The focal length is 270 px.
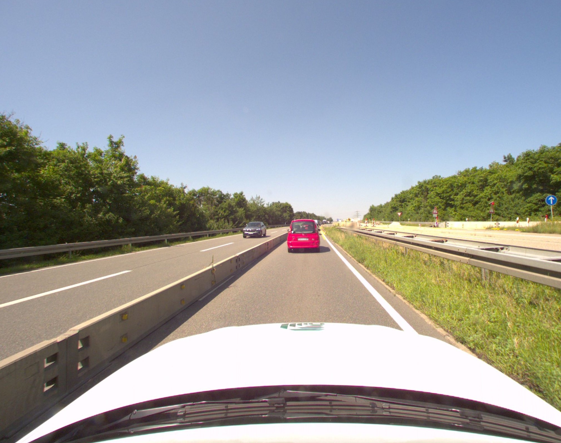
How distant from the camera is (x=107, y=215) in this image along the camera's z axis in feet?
54.8

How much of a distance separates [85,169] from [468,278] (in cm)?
2074

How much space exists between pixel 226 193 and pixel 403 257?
5265 cm

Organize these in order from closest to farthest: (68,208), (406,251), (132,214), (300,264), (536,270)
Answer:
(536,270), (406,251), (300,264), (68,208), (132,214)

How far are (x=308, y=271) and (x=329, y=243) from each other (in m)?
9.92

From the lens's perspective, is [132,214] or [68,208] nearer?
[68,208]

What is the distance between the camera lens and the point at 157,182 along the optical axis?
3038 centimetres

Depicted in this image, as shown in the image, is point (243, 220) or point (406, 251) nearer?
point (406, 251)

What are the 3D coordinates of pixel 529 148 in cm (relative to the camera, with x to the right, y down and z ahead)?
(3116, -901, 3167)

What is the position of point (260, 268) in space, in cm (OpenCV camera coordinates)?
(-63, 157, 922)

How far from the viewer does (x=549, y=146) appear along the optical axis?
31732 millimetres

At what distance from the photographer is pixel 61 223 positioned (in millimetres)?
14882

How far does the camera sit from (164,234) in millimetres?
21784

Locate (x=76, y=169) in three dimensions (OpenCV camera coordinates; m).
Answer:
(-12.06, -3.05, 16.99)

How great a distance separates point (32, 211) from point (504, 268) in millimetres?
17967

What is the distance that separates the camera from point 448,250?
528 centimetres

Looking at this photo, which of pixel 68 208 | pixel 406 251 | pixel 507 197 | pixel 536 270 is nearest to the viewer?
pixel 536 270

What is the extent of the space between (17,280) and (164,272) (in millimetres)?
3874

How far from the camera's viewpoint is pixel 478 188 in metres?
42.6

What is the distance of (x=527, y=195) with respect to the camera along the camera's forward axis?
109 ft

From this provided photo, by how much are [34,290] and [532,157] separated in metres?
45.5

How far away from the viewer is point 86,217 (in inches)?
635
